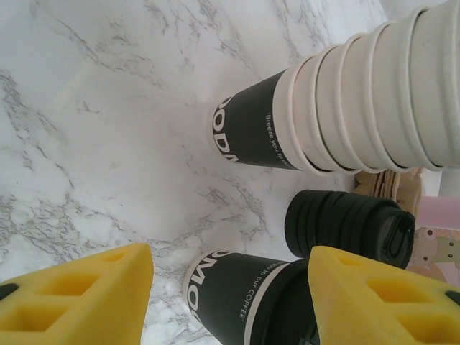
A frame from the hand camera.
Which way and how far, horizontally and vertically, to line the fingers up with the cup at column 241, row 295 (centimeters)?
Shift 0.6 centimetres to the right and 9.2 centimetres down.
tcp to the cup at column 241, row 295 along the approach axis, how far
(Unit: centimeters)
Around 5.4 centimetres to go.
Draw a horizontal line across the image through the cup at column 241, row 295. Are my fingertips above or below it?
In the image, the fingertips are above the cup at column 241, row 295.
